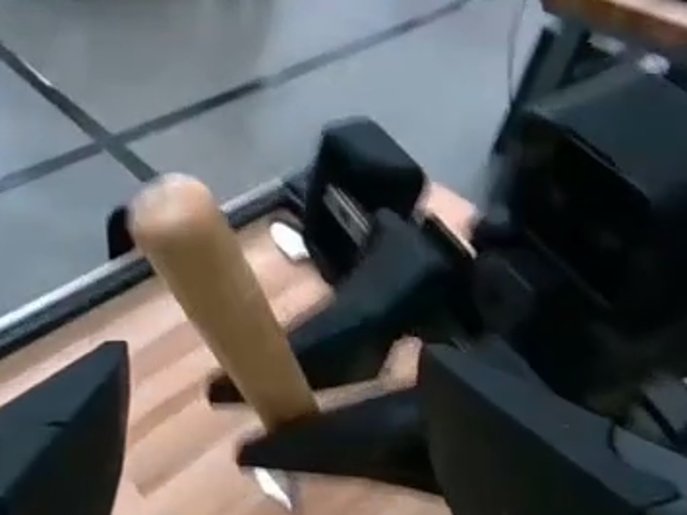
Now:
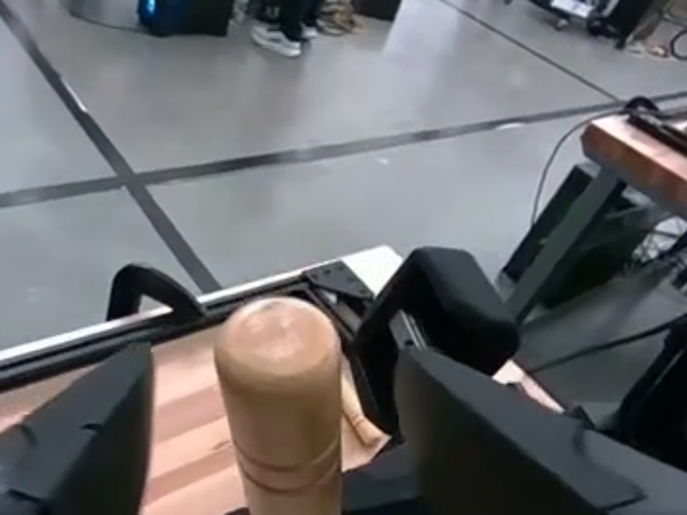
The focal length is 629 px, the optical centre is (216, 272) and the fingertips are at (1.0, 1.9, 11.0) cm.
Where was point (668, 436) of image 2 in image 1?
[540, 212]
